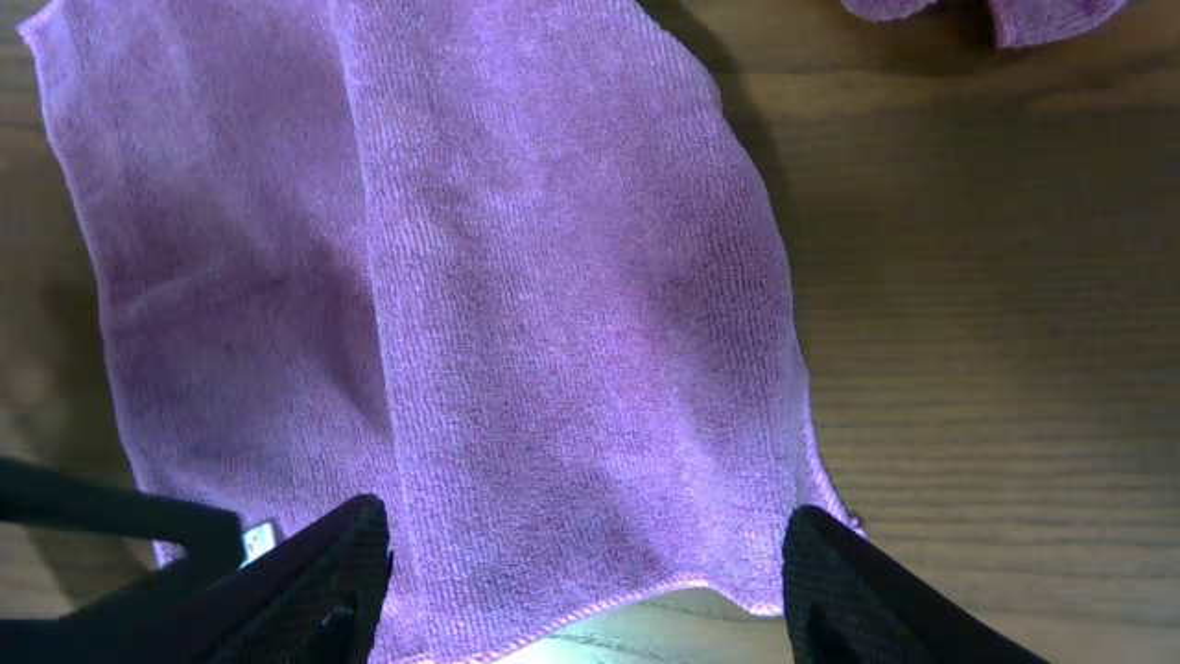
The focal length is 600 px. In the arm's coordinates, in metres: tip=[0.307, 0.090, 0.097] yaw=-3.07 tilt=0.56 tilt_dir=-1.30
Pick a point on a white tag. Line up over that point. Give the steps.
White tag: at (260, 533)
Spot straight below the gripper: (621, 477)
Gap right in the image ≈ -0.126 m
Gap up in the image ≈ -0.024 m
Image right, in the arm's axes = (cos(yaw), sin(yaw)) = (cos(-3.07), sin(-3.07)) = (-0.997, -0.072)
Image up, in the arm's axes = (-sin(yaw), cos(yaw)) = (0.072, -0.997)
Move = gap right * image right + gap up * image up = -0.126 * (-0.997, -0.072) + (-0.024) * (0.072, -0.997) = (0.124, 0.033) m
Goal = tip + move = (0.307, 0.090) + (0.124, 0.033) = (0.431, 0.123) m
Distance to move = sqrt(0.124^2 + 0.033^2) = 0.128 m
Lined up to begin with (within 0.02 m)? 0.128 >= 0.02, so no
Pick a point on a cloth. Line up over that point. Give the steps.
Cloth: at (424, 205)
Spot straight below the gripper: (621, 477)
Gap right in the image ≈ -0.060 m
Gap up in the image ≈ 0.084 m
Image right, in the arm's axes = (cos(yaw), sin(yaw)) = (cos(-3.07), sin(-3.07)) = (-0.997, -0.072)
Image up, in the arm's axes = (-sin(yaw), cos(yaw)) = (0.072, -0.997)
Move = gap right * image right + gap up * image up = -0.060 * (-0.997, -0.072) + 0.084 * (0.072, -0.997) = (0.066, -0.079) m
Goal = tip + move = (0.307, 0.090) + (0.066, -0.079) = (0.373, 0.011) m
Distance to move = sqrt(0.066^2 + (-0.079)^2) = 0.103 m
Lined up to begin with (within 0.02 m)? 0.103 >= 0.02, so no
